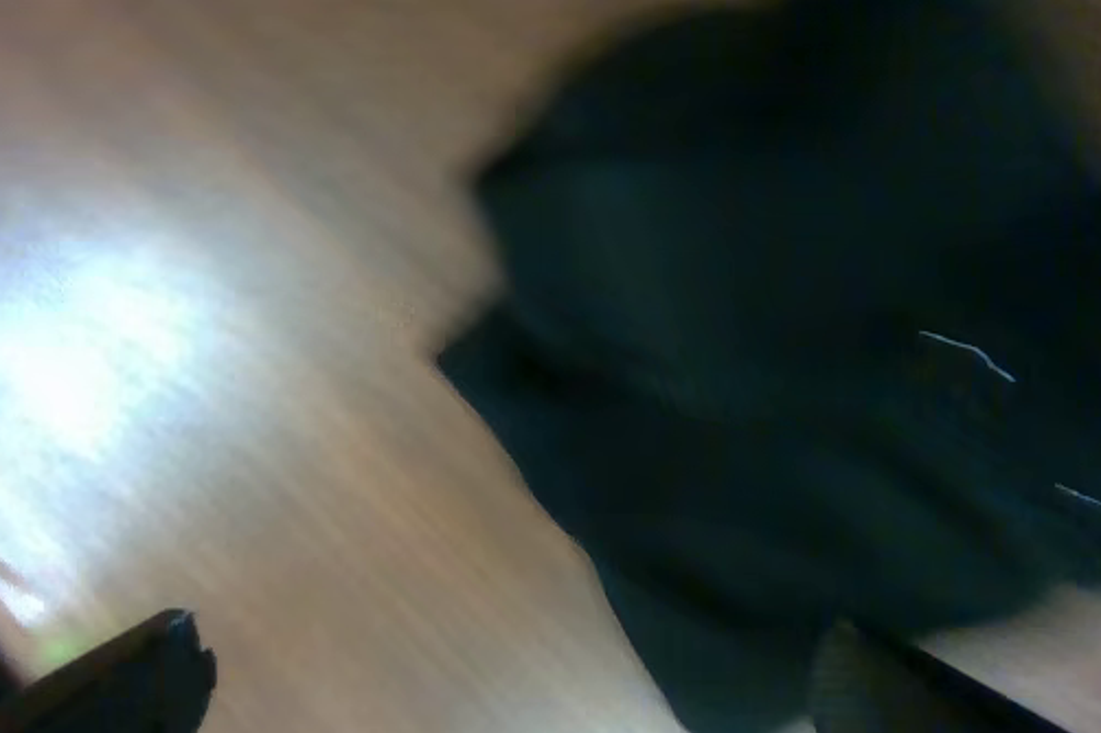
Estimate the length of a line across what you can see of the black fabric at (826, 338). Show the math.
True span ≈ 21.2 cm
Edge pixels: (557, 522), (1089, 161)
Span in pixels = √((1089 − 557)² + (522 − 161)²) = 643 px
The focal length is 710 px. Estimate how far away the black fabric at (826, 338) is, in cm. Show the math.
Depth = focal length × true span ÷ span in pixels = 710 × 21.2 ÷ 643 = 23.4 cm
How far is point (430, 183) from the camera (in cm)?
28.2
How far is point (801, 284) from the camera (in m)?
0.246
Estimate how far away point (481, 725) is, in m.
0.301
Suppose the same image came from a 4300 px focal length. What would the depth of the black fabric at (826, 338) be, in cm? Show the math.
Depth = focal length × true span ÷ span in pixels = 4300 × 21.2 ÷ 643 = 141.8 cm
